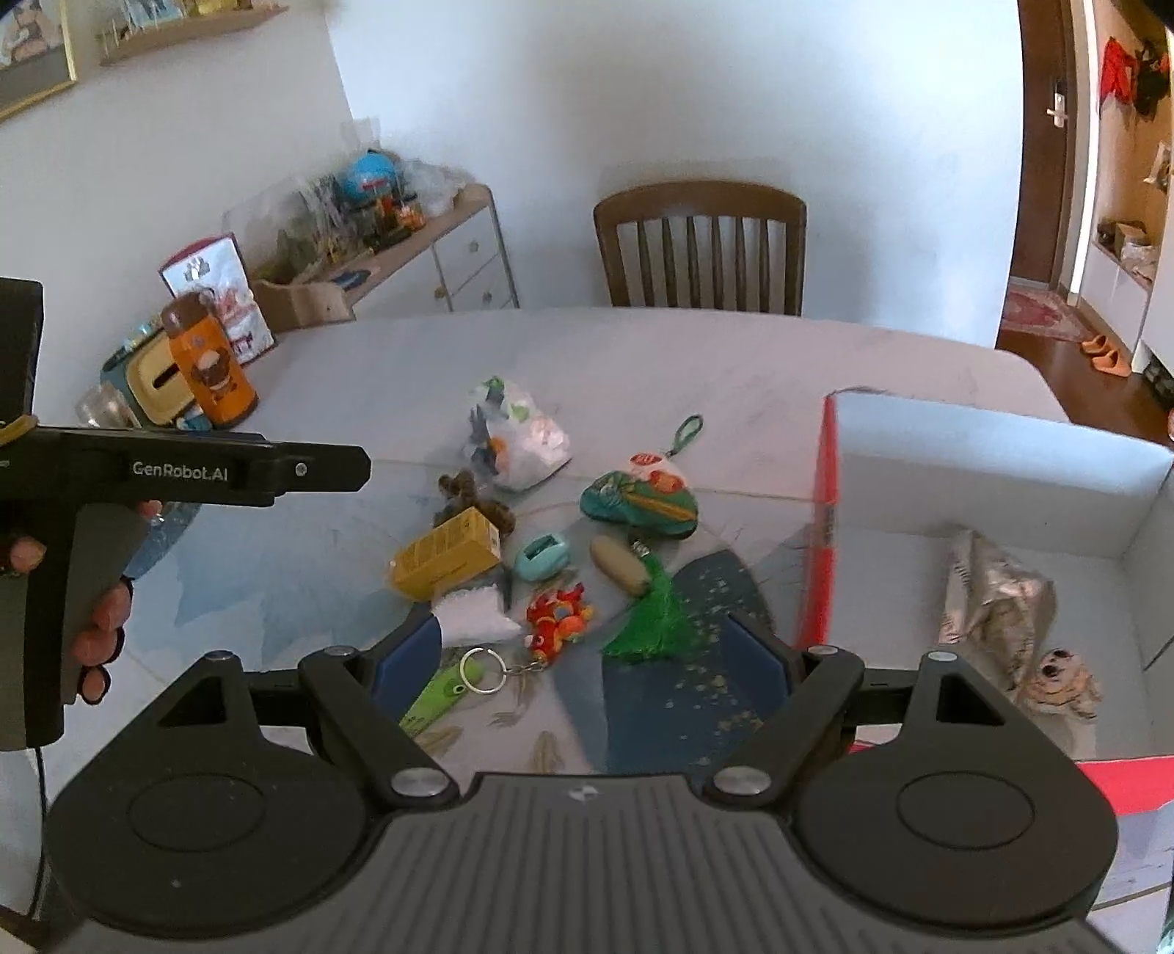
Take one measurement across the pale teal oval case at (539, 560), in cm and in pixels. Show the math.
Real span ≈ 4.2 cm
Edges: (516, 576), (567, 542)
Span in pixels = √((567 - 516)² + (576 - 542)²) = 61 px
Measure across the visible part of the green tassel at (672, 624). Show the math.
Real span ≈ 4.5 cm
Edges: (632, 607), (697, 635)
Span in pixels = √((697 - 632)² + (635 - 607)²) = 71 px
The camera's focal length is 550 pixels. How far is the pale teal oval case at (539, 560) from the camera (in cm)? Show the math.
Depth = focal length · real span / span in pixels = 550 · 4.2 / 61 = 37.9 cm
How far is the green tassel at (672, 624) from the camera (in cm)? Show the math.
Depth = focal length · real span / span in pixels = 550 · 4.5 / 71 = 34.9 cm
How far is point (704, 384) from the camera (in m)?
0.515
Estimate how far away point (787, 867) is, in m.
0.041
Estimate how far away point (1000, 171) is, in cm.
79.7
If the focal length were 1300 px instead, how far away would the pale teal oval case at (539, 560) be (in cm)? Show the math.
Depth = focal length · real span / span in pixels = 1300 · 4.2 / 61 = 89.5 cm
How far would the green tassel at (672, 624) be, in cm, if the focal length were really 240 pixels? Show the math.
Depth = focal length · real span / span in pixels = 240 · 4.5 / 71 = 15.2 cm
